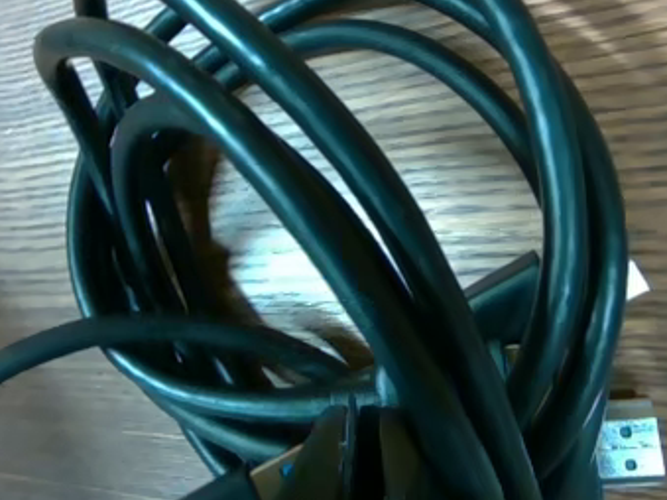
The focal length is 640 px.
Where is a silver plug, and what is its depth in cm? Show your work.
Location: (634, 445)
Opposite edges: (620, 399), (634, 482)
Apparent size = sqrt((634 - 620)**2 + (482 - 399)**2) = 84 px
Real size ~ 1.3 cm
Depth = focal length * real size / apparent size = 640 * 1.3 / 84 = 9.9 cm
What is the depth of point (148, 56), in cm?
7.6
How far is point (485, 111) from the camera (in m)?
0.111
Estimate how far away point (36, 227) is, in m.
0.173
